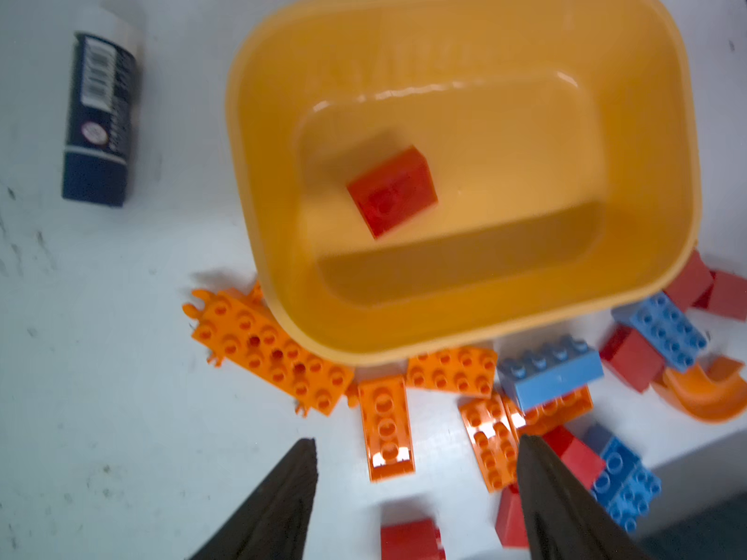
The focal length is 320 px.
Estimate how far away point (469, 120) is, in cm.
21.9
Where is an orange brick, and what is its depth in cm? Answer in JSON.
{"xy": [381, 399], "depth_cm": 21.8}
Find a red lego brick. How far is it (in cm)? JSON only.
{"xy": [394, 191], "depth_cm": 19.1}
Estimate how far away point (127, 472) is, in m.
0.205
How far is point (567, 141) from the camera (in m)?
0.232
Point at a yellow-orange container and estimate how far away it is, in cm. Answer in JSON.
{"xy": [537, 96], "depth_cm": 22.6}
